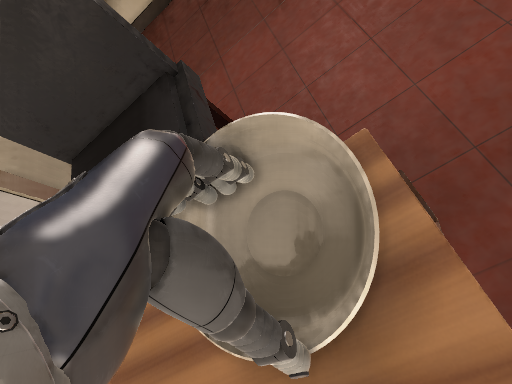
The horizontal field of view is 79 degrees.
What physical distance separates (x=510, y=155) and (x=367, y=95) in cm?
48.3

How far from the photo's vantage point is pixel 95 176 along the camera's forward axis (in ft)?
0.324

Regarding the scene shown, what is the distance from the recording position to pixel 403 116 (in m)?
1.033

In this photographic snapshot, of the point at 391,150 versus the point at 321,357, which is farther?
the point at 391,150

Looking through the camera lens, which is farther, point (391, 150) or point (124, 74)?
point (391, 150)

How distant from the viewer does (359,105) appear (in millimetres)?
1141

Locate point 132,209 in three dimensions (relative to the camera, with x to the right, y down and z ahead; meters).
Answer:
(-0.036, 0.005, 0.091)

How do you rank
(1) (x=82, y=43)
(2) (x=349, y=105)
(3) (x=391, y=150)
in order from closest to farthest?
(1) (x=82, y=43)
(3) (x=391, y=150)
(2) (x=349, y=105)

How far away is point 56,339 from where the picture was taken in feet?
0.204

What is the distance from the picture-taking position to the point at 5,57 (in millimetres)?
743

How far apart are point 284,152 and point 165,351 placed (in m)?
0.198

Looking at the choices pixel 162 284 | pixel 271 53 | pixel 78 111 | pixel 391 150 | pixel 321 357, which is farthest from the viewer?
pixel 271 53

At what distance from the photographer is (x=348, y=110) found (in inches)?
45.65

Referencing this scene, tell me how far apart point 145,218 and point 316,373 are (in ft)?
0.536

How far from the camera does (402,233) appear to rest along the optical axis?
0.639 feet

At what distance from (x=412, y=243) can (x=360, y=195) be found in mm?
50

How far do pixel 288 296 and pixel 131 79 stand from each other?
0.859m

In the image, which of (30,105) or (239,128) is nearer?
(239,128)

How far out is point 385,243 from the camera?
198mm

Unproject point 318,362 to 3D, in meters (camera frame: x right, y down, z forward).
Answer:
(0.040, 0.108, 0.197)

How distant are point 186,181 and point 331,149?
0.313 feet

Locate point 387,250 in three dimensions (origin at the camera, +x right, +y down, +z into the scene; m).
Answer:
(0.083, 0.037, 0.196)

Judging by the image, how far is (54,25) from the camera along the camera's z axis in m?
0.721
